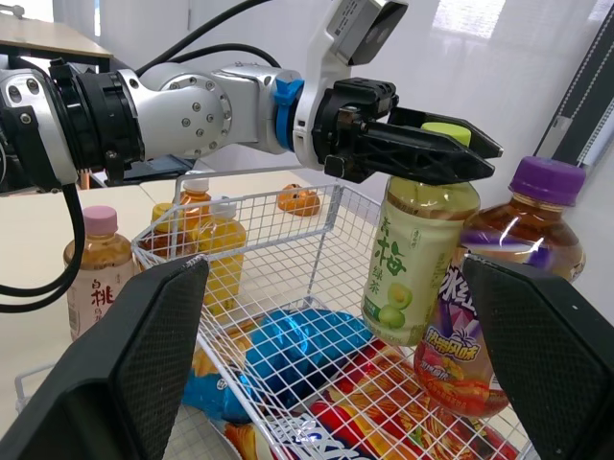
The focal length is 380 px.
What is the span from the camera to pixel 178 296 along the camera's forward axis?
78 mm

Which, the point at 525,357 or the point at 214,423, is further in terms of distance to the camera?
the point at 214,423

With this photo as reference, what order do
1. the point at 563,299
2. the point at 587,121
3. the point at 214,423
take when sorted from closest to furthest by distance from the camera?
1. the point at 563,299
2. the point at 214,423
3. the point at 587,121

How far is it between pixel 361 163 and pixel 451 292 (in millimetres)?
101

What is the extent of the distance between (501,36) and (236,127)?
25.53 inches

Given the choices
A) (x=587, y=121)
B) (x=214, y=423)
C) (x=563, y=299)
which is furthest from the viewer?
(x=587, y=121)

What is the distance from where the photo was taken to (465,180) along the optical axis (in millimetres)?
213

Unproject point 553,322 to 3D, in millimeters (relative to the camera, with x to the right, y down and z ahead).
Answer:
(44, 16, 68)

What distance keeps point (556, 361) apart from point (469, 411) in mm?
231

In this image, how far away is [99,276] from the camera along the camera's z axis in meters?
0.33

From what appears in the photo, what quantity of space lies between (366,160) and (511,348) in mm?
174

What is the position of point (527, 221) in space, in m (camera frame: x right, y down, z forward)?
(0.117, -0.007, 0.201)

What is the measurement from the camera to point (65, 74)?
0.22m

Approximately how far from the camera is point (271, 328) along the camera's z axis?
0.34m

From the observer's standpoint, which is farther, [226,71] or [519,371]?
[226,71]

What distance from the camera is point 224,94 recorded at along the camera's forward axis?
10.10 inches

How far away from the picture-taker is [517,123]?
689 millimetres

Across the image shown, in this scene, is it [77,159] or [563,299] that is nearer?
[563,299]

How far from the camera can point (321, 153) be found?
0.835ft

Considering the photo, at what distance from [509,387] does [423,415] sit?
0.859ft

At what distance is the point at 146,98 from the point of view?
0.23 m

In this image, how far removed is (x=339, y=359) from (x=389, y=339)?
0.251 feet

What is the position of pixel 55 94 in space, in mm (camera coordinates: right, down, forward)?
(-147, -81, 214)
